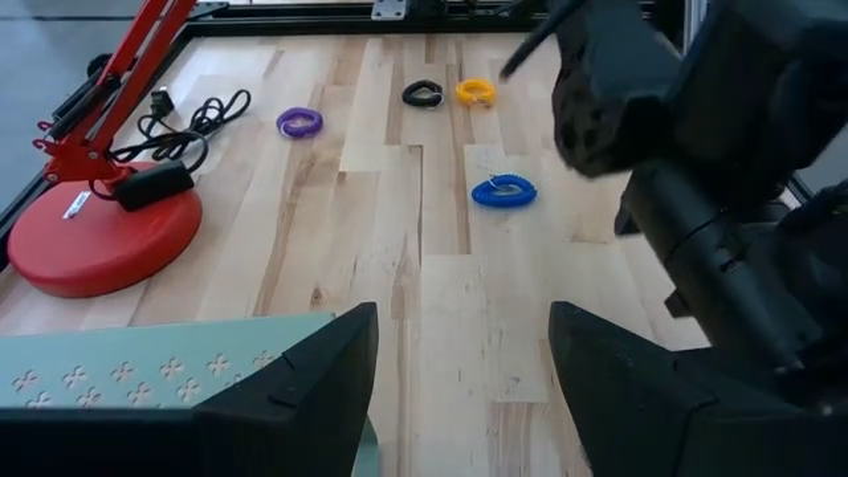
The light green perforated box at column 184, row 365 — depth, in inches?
6
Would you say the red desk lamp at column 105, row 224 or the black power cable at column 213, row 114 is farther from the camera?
black power cable
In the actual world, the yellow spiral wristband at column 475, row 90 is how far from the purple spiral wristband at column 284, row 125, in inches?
9
